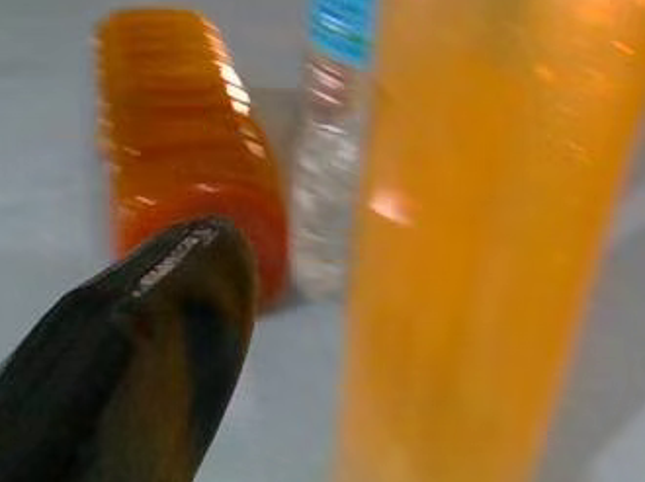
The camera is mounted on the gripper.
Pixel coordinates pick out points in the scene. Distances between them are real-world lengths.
Pixel <577, 457> lies at a distance from pixel <24, 395> of about 18.8 centimetres.
Measured in 3D, the distance from pixel <640, 100> to pixel <518, 32> is 2.8 centimetres.
In camera coordinates, pixel <188, 457> has a depth of 8.8 centimetres.
From the lens, pixel <518, 32> is about 11.7 centimetres away.
The extra depth of pixel <642, 30> over pixel <98, 395> is 5.2 centimetres.
